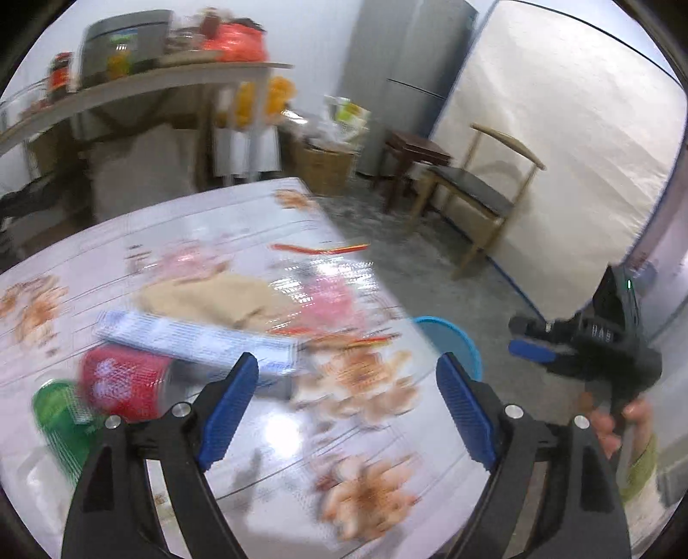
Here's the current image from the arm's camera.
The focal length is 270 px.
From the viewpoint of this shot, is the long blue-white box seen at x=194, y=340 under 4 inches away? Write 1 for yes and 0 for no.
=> 0
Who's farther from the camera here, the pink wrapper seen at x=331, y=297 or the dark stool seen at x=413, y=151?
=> Looks like the dark stool.
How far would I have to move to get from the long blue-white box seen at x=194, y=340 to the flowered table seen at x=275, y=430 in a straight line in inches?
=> About 4.2 inches.
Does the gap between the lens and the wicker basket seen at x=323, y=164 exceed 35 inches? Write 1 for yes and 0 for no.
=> 1
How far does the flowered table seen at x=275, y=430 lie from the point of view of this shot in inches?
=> Depth: 8.1 inches.
